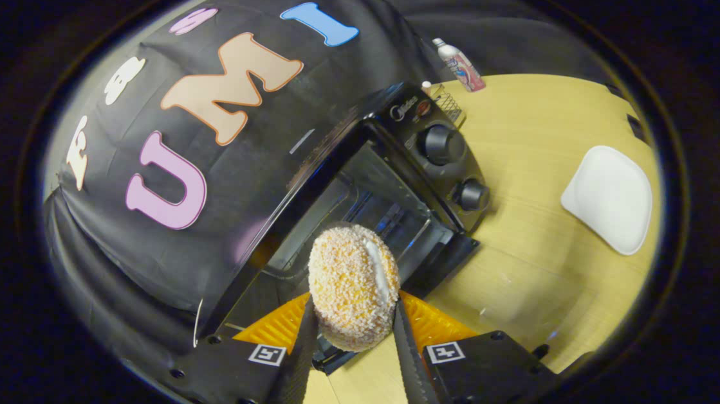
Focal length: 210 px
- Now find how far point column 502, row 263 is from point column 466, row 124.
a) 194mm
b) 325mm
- b)
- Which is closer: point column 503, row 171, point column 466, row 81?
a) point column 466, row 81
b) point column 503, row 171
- b)
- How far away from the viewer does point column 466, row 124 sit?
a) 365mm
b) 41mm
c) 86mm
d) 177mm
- a)
